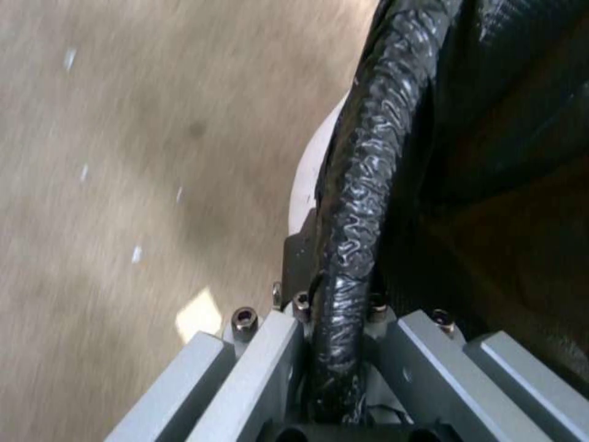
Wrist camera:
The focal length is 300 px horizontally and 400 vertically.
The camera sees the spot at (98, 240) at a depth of 29 cm.
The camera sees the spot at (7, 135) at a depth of 27 cm.
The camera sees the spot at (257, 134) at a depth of 35 cm.
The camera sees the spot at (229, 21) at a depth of 34 cm.
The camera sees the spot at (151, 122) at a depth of 31 cm.
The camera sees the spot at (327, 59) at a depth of 39 cm.
